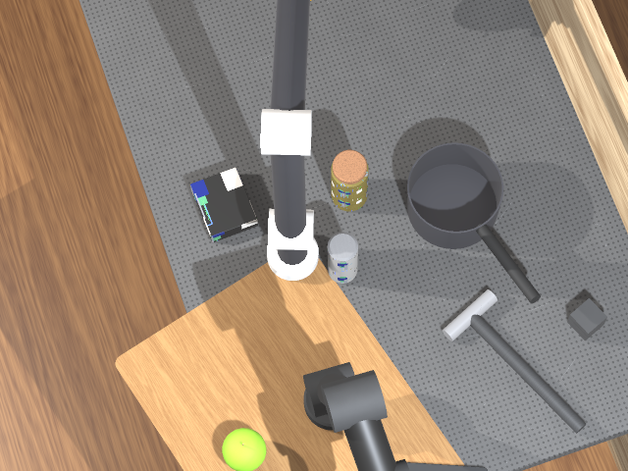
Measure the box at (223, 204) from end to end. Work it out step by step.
True size ≈ 11.3 cm
Edge pixels: (213, 176), (235, 233)
Apparent size = √((235 − 213)² + (233 − 176)²) = 61 px
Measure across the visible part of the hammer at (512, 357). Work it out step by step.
True size ≈ 28.9 cm
Edge pixels: (465, 310), (582, 427)
Apparent size = √((582 − 465)² + (427 − 310)²) = 165 px
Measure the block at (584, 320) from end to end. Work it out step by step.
True size ≈ 5.7 cm
Edge pixels: (575, 330), (599, 308)
Apparent size = √((599 − 575)² + (330 − 308)²) = 33 px
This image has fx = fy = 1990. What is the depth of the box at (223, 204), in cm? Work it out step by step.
Distance from the camera = focal length × true size / apparent size = 1990 × 11.3 / 61 = 368.6 cm
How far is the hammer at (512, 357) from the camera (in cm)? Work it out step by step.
Distance from the camera = focal length × true size / apparent size = 1990 × 28.9 / 165 = 348.6 cm
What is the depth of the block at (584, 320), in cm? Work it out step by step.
Distance from the camera = focal length × true size / apparent size = 1990 × 5.7 / 33 = 343.7 cm
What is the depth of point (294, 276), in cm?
351.7
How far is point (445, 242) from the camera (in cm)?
353.1
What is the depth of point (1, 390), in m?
4.373
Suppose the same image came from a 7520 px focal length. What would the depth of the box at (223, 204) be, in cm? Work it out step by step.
Distance from the camera = focal length × true size / apparent size = 7520 × 11.3 / 61 = 1393.0 cm
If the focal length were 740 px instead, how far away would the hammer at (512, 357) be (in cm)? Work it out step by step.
Distance from the camera = focal length × true size / apparent size = 740 × 28.9 / 165 = 129.6 cm
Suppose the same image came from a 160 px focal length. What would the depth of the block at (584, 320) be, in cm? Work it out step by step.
Distance from the camera = focal length × true size / apparent size = 160 × 5.7 / 33 = 27.6 cm
